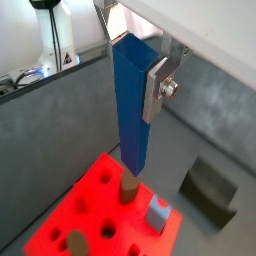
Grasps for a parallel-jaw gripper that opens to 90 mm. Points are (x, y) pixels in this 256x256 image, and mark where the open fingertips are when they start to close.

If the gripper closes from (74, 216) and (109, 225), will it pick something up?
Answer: No

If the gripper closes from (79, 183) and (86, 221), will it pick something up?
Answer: Yes

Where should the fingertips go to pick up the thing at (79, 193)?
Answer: [[66, 201], [103, 195]]

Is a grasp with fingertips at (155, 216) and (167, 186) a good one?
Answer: No

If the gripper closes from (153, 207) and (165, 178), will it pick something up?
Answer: No

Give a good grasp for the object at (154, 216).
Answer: [[143, 203], [171, 229]]

